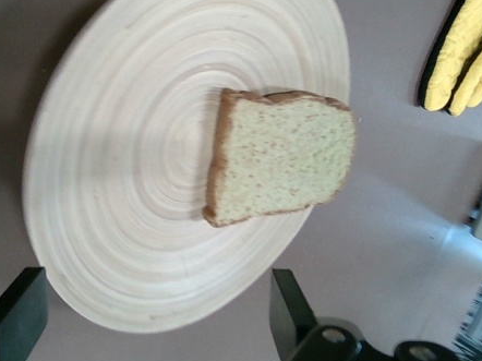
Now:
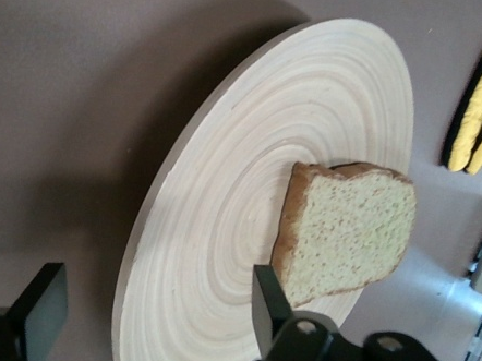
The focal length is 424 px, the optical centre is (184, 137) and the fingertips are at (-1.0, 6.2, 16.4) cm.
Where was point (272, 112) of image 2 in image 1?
[182, 37]
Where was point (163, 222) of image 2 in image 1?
[68, 130]
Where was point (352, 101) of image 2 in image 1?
[278, 29]
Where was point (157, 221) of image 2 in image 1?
[60, 130]
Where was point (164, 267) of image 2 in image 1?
[79, 173]
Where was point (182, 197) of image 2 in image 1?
[88, 111]
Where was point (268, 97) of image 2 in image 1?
[173, 21]
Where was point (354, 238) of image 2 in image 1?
[290, 161]
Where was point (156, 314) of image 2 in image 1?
[77, 214]
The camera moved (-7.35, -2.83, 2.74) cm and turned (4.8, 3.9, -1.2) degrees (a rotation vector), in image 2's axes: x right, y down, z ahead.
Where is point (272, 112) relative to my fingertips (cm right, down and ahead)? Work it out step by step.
In image 1: (182, 37)
Lens distortion: small
Without the rotation = (182, 37) rotated by (-4.8, -3.9, 1.2) degrees = (155, 73)
Disparity in x = 155 − 272 = -117 px
Pixels from centre = 155 − 184 = -29 px
Depth = (focal length × move right − pixels from centre × move ahead) ÷ disparity = (424 × (-7.35) − (-29) × 2.74) ÷ (-117) = (-3116.4 − (-79.46)) ÷ (-117) = -3036.94 ÷ (-117) = 26.0 cm
Right of the camera = (x − centre x) × depth ÷ focal length = (272 − 184) × 26.0 ÷ 424 = 5.4 cm
Down from the camera = (y − centre y) × depth ÷ focal length = (112 − 137) × 26.0 ÷ 424 = -1.5 cm
From the fingertips = (right, down, depth) − fingertips = (5.4, -1.5, 26.0) − (-1.0, 6.2, 16.4) = (6.4, -7.7, 9.6) cm
Between the fingers? no
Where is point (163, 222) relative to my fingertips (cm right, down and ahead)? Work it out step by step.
In image 1: (68, 130)
Lens distortion: small
Without the rotation = (68, 130) rotated by (-4.8, -3.9, 1.2) degrees = (36, 163)
Disparity in x = 36 − 163 = -127 px
Pixels from centre = 36 − 184 = -148 px
Depth = (focal length × move right − pixels from centre × move ahead) ÷ disparity = (424 × (-7.35) − (-148) × 2.74) ÷ (-127) = (-3116.4 − (-405.52)) ÷ (-127) = -2710.88 ÷ (-127) = 21.3 cm
Right of the camera = (x − centre x) × depth ÷ focal length = (163 − 184) × 21.3 ÷ 424 = -1.1 cm
Down from the camera = (y − centre y) × depth ÷ focal length = (222 − 137) × 21.3 ÷ 424 = 4.3 cm
From the fingertips = (right, down, depth) − fingertips = (-1.1, 4.3, 21.3) − (-1.0, 6.2, 16.4) = (-0.1, -1.9, 4.9) cm
Between the fingers? no
